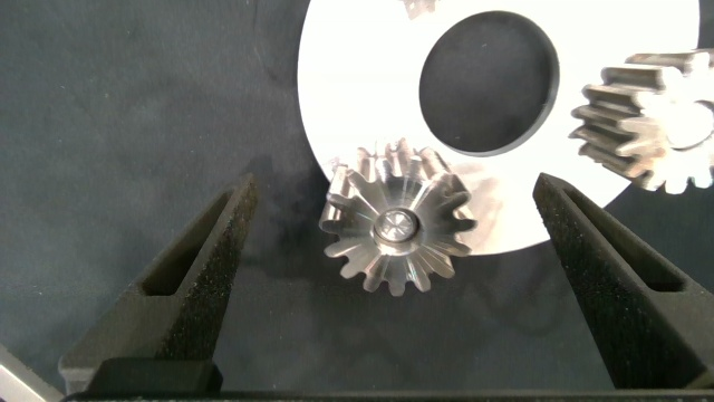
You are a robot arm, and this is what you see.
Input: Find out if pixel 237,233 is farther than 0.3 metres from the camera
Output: No
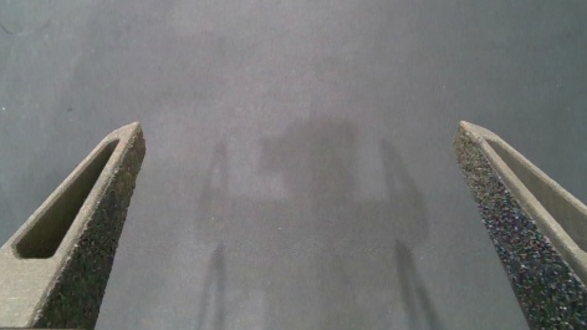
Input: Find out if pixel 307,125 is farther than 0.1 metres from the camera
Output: Yes
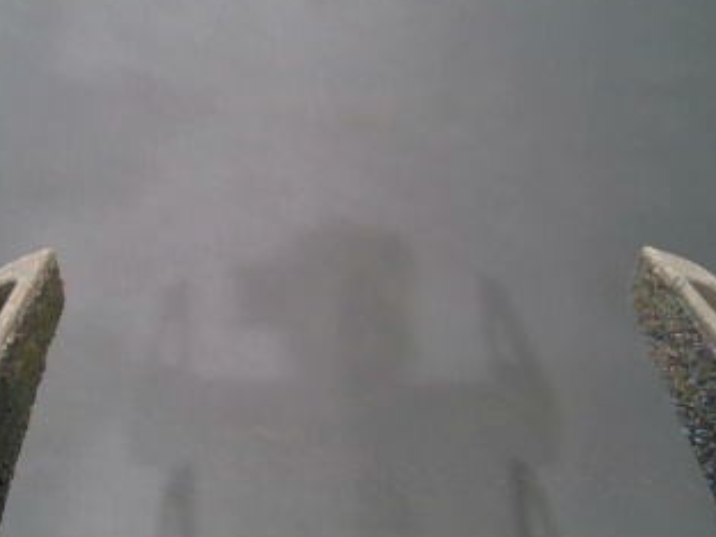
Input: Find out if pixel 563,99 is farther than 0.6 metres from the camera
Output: No
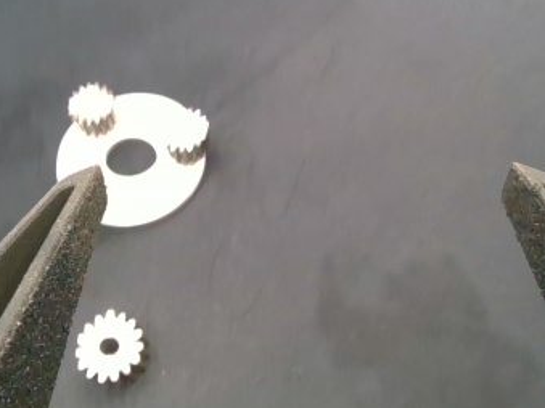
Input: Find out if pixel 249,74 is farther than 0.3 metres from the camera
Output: Yes
